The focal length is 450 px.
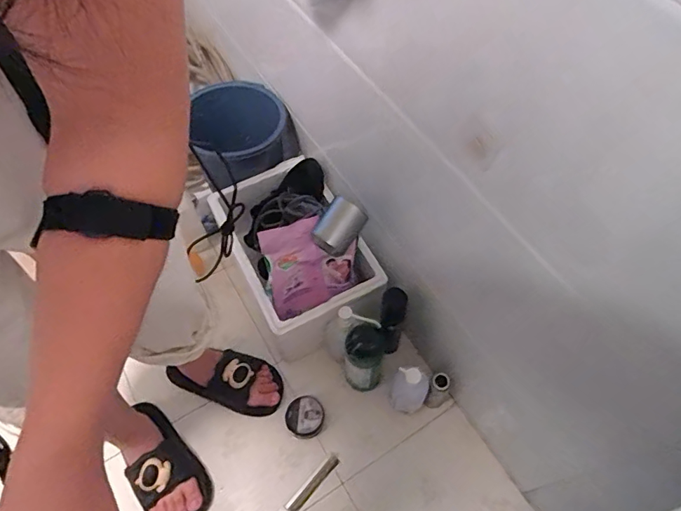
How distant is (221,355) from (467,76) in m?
0.76

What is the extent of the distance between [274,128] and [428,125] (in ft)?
1.99

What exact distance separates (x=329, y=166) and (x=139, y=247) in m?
0.82

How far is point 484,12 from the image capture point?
53.5cm

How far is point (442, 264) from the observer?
81.1 centimetres

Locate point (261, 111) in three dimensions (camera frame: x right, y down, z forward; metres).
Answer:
(-0.200, -0.368, 1.179)

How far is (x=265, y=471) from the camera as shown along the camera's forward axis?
0.95 metres

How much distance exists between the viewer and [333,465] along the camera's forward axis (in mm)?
945

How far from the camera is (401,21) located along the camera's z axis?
0.65 metres

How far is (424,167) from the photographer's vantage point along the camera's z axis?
71.1 centimetres

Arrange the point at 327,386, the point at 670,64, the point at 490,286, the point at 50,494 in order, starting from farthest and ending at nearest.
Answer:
the point at 327,386, the point at 490,286, the point at 670,64, the point at 50,494

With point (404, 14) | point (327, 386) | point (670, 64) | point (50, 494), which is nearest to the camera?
point (50, 494)

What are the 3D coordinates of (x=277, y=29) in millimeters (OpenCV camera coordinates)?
(-152, -551, 1120)

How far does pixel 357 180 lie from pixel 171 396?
624 mm

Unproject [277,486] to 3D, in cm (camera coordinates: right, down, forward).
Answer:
(-12.7, 46.8, 93.0)

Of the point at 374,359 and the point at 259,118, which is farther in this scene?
the point at 259,118

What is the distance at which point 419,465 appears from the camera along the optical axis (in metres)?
0.92

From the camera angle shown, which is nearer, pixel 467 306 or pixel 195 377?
pixel 467 306

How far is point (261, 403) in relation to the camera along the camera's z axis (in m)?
0.99

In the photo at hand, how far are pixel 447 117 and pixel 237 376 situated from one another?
68.4 cm

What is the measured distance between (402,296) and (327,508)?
17.55 inches

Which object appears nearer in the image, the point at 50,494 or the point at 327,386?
the point at 50,494

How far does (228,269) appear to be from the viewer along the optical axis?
118.9 cm
